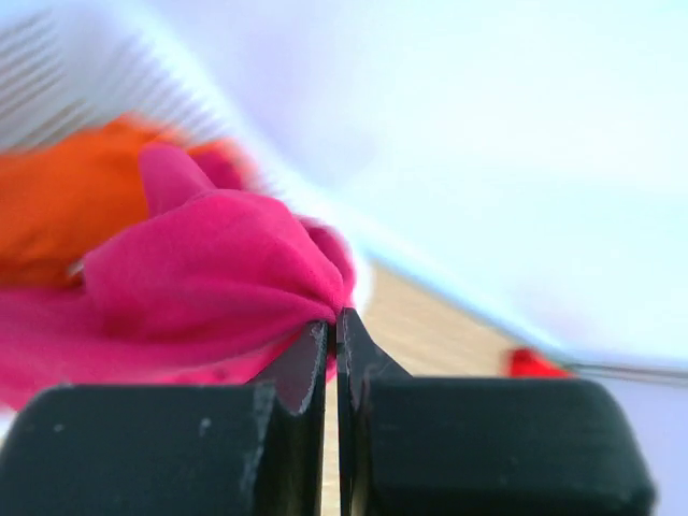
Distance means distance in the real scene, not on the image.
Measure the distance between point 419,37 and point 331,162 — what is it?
6.97 inches

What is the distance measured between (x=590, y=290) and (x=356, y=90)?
439 millimetres

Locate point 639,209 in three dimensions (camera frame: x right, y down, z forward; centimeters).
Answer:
(26.6, -4.6, 37.8)

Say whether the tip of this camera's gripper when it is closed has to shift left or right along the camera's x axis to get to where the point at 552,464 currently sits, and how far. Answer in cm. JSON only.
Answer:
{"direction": "right", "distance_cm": 1.8}

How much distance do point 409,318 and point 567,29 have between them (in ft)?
1.437

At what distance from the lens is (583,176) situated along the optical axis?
1.168 feet

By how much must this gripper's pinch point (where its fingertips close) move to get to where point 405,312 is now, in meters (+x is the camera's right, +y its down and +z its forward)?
(0.092, 0.057, 0.466)

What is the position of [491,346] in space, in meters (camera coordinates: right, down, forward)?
(0.259, 0.153, 0.744)

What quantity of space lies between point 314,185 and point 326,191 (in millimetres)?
17

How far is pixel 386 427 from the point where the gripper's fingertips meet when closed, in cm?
11.7

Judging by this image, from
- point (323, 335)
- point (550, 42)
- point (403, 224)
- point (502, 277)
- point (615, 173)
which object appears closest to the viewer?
point (323, 335)

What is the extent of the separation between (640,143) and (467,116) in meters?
0.126

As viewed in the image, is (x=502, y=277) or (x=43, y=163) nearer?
(x=43, y=163)

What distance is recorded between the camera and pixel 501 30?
0.823ft

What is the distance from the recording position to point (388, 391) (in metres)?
0.034

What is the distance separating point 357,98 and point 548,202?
0.211 meters

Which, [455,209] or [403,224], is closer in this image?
[455,209]

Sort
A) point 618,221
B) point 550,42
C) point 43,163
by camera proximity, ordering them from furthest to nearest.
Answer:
1. point 618,221
2. point 43,163
3. point 550,42

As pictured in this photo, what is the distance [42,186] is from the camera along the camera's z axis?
289 millimetres

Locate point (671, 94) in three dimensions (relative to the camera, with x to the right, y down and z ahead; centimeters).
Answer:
(20.5, -10.5, 26.2)

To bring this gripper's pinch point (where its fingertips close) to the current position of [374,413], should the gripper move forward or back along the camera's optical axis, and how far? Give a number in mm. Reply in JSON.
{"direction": "back", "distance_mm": 116}

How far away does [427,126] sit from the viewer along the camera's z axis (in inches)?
13.59

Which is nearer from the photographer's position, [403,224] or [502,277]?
[403,224]

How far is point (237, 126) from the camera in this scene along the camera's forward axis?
372mm

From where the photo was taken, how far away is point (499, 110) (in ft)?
1.016

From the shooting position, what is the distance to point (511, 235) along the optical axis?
1.576ft

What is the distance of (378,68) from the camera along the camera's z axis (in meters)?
0.301
